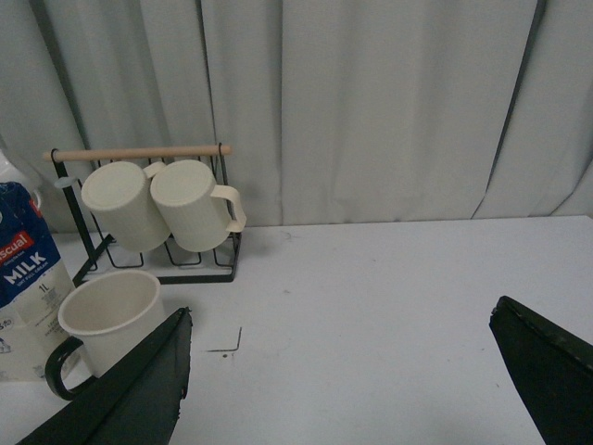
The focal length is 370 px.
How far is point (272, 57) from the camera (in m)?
0.48
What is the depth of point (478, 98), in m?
0.52
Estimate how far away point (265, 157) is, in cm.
57.0
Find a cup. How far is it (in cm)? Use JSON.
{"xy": [116, 190], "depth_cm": 42.9}
